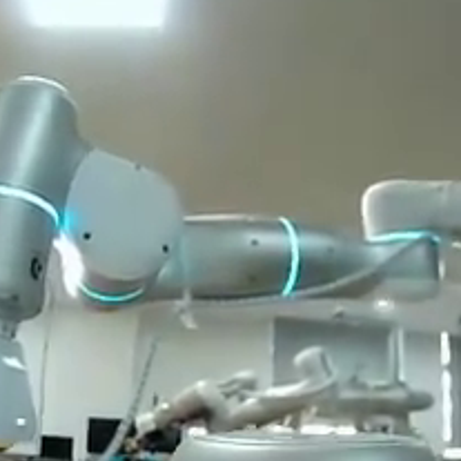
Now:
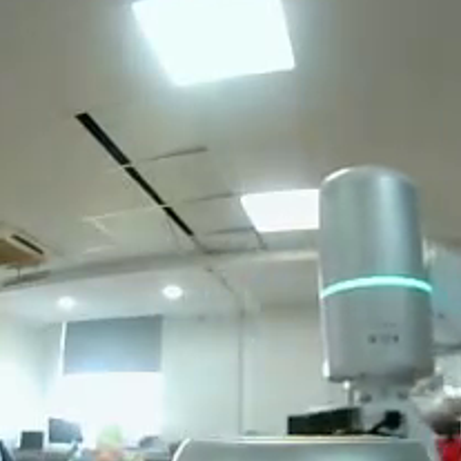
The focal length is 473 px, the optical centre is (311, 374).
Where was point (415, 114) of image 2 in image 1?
[270, 102]
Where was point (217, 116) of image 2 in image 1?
[65, 71]
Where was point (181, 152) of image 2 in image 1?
hidden
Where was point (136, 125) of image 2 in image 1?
out of view
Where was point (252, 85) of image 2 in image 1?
[111, 41]
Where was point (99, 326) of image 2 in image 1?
out of view
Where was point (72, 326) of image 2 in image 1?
out of view
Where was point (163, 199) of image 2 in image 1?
out of view
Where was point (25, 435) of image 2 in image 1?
out of view
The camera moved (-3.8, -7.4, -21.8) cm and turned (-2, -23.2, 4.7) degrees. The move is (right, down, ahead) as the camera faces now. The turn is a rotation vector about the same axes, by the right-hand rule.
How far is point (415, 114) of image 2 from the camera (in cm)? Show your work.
Same point in image 1: (270, 102)
Lens distortion: too large to triangulate
Depth by eye ≈ 222.6 cm
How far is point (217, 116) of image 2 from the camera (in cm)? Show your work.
Same point in image 1: (65, 71)
Lens distortion: too large to triangulate
Depth by eye ≈ 222.3 cm
